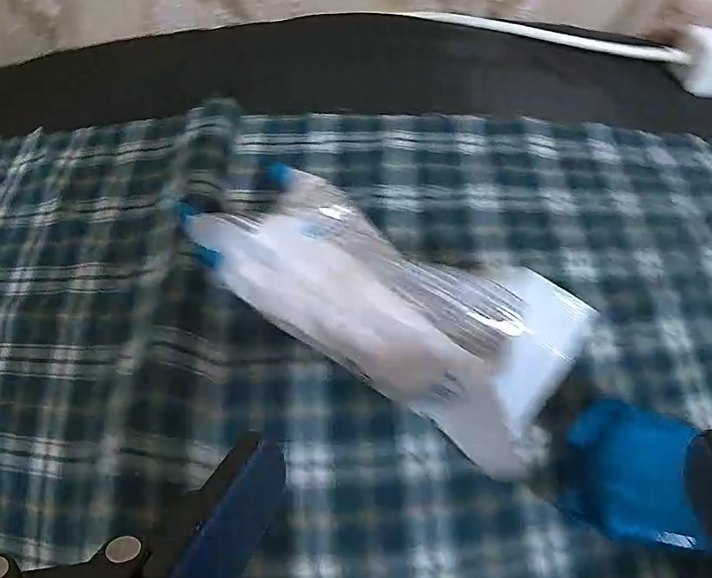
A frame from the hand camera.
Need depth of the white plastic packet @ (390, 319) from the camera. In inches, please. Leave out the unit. 6.2
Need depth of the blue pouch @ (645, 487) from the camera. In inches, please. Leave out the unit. 5.5
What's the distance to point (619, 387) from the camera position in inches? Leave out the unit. 7.2
